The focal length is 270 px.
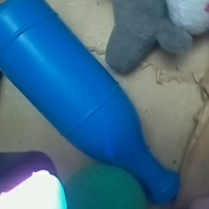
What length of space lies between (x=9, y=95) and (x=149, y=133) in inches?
2.97

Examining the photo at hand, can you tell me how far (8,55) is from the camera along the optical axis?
114 millimetres

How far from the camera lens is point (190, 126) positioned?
13.6 centimetres

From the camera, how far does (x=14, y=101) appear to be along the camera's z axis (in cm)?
14.8

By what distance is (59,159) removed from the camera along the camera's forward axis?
0.474 ft

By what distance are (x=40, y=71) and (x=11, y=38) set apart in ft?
0.058

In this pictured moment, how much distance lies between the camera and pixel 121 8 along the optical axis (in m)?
0.119

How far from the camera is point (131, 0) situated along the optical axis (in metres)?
0.117

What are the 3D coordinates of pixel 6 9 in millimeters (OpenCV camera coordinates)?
(-41, -39, 112)

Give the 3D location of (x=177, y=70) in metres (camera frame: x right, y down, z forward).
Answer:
(0.037, -0.017, 0.135)

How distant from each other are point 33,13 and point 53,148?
0.223 feet

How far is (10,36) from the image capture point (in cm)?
11.1

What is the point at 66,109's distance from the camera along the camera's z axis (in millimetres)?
112

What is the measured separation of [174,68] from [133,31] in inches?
1.24
